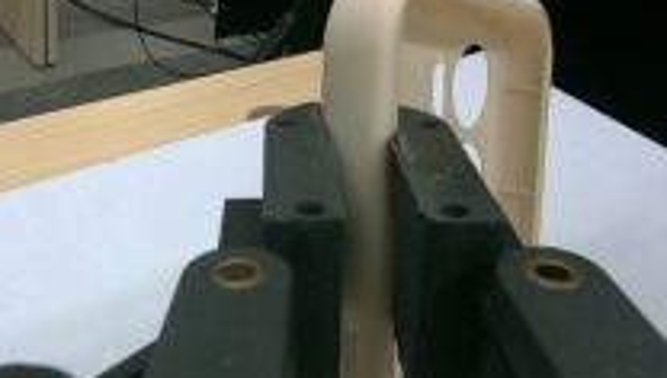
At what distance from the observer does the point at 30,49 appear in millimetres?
1738

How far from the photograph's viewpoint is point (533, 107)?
20.3 centimetres

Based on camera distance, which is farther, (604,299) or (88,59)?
(88,59)

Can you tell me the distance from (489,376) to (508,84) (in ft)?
0.445

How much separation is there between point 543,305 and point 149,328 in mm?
296

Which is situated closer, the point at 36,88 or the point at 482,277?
the point at 482,277

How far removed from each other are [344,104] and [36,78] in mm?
1794

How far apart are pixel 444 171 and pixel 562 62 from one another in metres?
1.190

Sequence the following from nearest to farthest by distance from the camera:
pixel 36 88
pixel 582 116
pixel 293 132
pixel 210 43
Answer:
pixel 293 132 < pixel 582 116 < pixel 36 88 < pixel 210 43

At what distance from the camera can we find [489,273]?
80mm

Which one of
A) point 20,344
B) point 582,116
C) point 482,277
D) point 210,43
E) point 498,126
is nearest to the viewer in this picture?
point 482,277

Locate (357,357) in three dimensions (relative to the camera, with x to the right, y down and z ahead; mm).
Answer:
(3, 23, 101)

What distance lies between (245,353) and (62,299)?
1.011 feet

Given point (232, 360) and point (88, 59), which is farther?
point (88, 59)

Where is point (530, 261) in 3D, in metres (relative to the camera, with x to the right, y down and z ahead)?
(0.020, 0.007, 0.075)

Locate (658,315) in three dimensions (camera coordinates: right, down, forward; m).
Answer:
(0.185, 0.071, 0.417)

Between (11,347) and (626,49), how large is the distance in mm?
1049

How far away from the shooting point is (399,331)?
0.094 m

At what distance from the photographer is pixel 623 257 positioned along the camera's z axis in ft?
1.485

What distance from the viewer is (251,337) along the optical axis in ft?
0.205

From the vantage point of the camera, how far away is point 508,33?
0.191 m

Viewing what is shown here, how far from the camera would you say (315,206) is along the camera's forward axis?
0.082 meters

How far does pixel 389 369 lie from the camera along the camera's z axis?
101 mm
